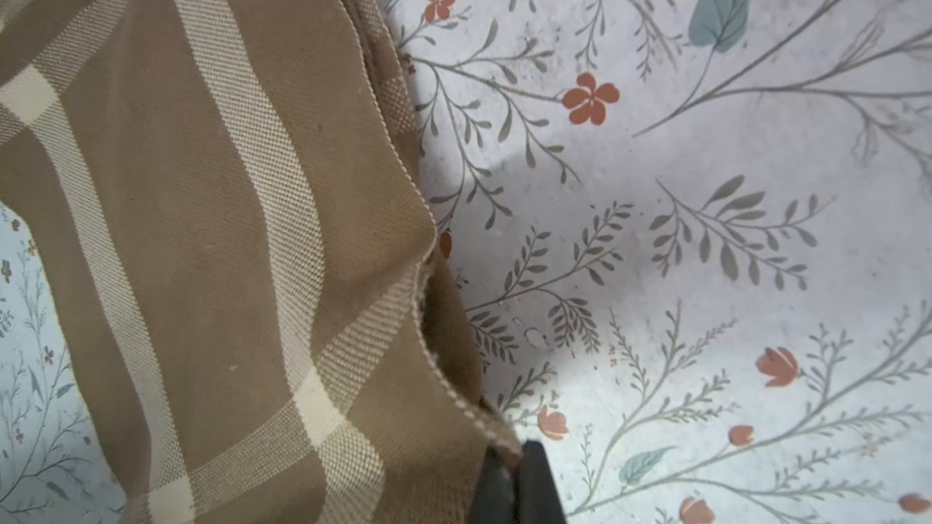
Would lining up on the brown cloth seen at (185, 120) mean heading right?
No
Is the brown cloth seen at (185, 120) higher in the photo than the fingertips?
Yes.
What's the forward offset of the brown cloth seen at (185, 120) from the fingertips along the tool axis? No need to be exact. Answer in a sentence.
The along-axis distance from the fingertips to the brown cloth seen at (185, 120) works out to 0.15m.
